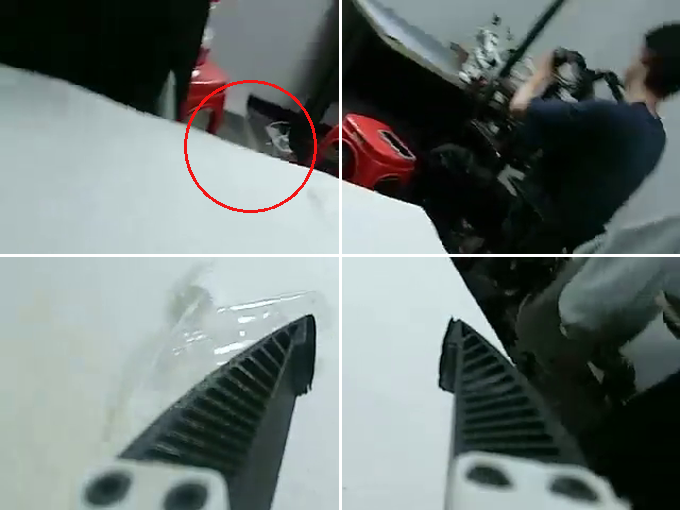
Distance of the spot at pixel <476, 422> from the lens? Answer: around 90 millimeters
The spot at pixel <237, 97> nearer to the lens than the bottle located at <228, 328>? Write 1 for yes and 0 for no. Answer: 0
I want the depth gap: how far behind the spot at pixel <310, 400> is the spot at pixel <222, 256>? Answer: around 62 millimeters
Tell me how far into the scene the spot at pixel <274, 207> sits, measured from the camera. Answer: around 476 millimeters
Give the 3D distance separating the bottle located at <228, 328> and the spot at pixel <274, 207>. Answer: around 173 millimeters
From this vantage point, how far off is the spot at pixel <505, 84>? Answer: around 1860 millimeters
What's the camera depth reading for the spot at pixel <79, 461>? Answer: around 231 millimeters
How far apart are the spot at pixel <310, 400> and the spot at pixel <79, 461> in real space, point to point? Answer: around 140 millimeters
